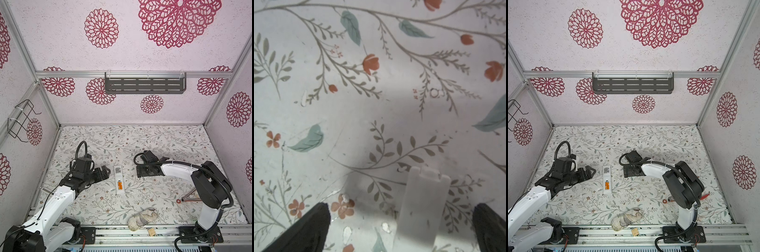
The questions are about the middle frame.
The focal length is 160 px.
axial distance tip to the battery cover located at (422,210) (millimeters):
7
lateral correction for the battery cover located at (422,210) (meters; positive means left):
-0.014
